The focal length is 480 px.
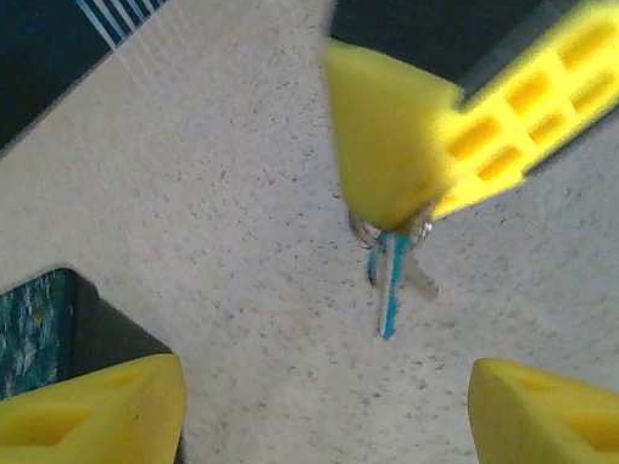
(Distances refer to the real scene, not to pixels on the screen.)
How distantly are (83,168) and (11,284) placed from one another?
11.6 centimetres

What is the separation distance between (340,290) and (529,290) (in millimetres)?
94

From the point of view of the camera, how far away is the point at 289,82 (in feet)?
1.291

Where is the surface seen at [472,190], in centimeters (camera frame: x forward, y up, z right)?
(10.2, 0.9, 3.5)

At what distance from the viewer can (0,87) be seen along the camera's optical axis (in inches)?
18.40

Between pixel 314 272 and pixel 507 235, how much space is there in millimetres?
105

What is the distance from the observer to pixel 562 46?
73 millimetres

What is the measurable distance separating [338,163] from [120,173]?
1.098 ft

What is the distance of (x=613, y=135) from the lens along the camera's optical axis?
0.848ft

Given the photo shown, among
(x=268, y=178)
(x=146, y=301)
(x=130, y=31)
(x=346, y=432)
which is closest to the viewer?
(x=346, y=432)

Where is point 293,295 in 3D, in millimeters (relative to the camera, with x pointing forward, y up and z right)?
(267, -35, -9)

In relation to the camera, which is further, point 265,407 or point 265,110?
point 265,110

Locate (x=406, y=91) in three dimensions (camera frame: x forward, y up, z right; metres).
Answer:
(0.080, 0.024, 0.017)

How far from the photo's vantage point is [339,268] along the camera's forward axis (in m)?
0.267

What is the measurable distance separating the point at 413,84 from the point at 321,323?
18.7 centimetres

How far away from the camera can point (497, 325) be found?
0.720 feet

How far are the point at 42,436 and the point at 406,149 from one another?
0.076m

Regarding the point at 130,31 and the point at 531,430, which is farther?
the point at 130,31

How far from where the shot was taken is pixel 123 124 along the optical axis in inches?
17.33

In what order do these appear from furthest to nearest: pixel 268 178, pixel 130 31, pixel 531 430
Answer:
pixel 130 31, pixel 268 178, pixel 531 430

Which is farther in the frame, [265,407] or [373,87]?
[265,407]

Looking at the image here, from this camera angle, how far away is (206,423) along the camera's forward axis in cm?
23.9

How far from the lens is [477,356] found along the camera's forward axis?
215mm
